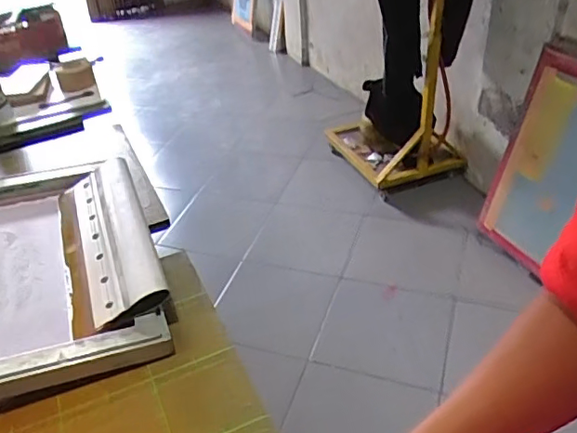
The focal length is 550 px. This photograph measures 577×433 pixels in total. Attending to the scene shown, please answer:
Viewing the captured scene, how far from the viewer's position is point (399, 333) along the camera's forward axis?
5.862 feet

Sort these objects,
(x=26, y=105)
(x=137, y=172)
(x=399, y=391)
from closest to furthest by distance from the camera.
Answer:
(x=137, y=172) → (x=26, y=105) → (x=399, y=391)

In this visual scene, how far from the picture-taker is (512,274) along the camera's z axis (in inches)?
78.24

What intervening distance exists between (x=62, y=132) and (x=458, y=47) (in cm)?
140.7

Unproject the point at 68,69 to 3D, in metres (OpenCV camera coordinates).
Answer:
(-0.508, -0.339, 1.242)

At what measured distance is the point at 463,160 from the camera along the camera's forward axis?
2.33 m

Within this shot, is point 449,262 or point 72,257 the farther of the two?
point 449,262

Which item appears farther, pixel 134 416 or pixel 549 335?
pixel 134 416

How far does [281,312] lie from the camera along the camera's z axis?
1879mm

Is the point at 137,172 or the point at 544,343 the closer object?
the point at 544,343

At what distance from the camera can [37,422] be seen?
566 millimetres

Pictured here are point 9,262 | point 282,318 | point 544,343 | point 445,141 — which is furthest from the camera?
point 445,141

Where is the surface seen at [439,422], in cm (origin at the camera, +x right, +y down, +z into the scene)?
(11.3, 15.5, 42.3)

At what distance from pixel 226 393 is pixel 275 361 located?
1171 mm

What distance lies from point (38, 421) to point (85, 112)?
78.7 centimetres

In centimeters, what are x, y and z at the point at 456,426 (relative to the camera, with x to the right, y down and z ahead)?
(12.5, 15.7, 42.0)

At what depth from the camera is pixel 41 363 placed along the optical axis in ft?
1.90

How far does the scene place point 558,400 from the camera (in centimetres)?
42.7

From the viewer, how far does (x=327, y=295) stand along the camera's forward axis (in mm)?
1997

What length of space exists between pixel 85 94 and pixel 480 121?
1.61 meters

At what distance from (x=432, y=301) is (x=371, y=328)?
0.831 ft

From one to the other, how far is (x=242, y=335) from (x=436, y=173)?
109.5 centimetres

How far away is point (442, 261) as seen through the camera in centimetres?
202.0
